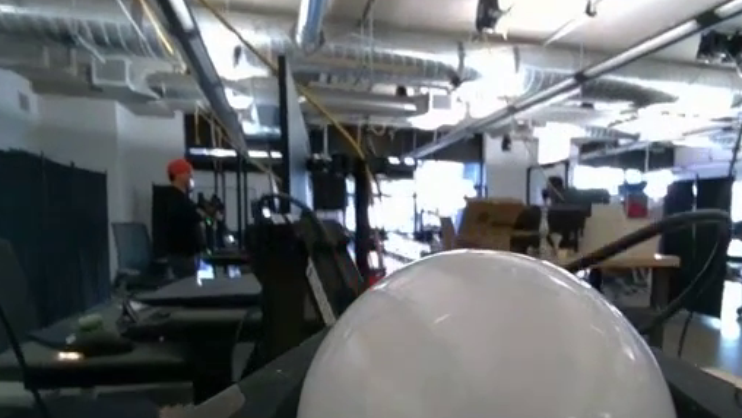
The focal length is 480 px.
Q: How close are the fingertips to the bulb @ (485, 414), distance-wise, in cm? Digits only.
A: 5
